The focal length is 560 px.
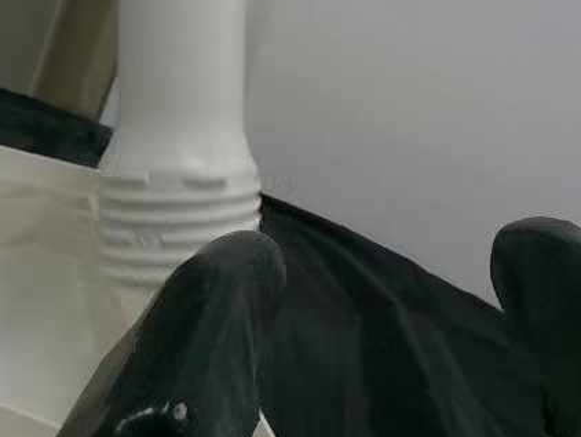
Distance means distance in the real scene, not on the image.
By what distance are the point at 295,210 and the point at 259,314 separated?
549mm

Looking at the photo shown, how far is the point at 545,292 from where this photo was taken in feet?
0.265

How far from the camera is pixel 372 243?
0.635m

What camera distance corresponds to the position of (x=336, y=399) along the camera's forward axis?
379 millimetres

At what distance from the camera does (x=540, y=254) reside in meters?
0.085

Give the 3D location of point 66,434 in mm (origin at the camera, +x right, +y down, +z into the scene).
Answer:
(-24, 24, 65)

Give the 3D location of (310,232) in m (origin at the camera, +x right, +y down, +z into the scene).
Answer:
(0.023, 0.014, 0.616)

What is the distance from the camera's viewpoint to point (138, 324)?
2.92 inches

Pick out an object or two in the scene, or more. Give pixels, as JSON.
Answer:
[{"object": "thread", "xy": [178, 221]}]

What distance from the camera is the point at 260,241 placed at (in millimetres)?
96

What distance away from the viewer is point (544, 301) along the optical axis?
81 mm

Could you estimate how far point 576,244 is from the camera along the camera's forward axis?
80 millimetres

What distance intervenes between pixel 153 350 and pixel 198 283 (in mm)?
12
